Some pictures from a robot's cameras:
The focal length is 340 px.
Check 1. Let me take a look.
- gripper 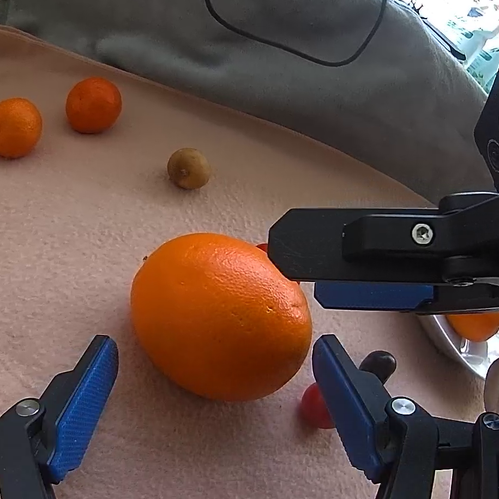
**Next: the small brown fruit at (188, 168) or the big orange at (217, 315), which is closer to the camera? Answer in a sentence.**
Of the small brown fruit at (188, 168) and the big orange at (217, 315), nearest the camera position is the big orange.

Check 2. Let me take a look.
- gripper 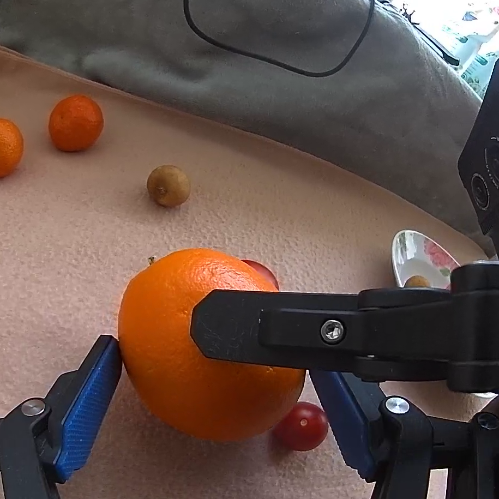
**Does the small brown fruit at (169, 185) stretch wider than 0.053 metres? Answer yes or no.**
no

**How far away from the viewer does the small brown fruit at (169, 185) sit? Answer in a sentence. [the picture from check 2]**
Seen from the camera, the small brown fruit at (169, 185) lies at a depth of 0.203 metres.

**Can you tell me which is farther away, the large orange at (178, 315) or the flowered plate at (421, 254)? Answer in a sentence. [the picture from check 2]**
Looking at the large orange at (178, 315) and the flowered plate at (421, 254), the one further back is the flowered plate.

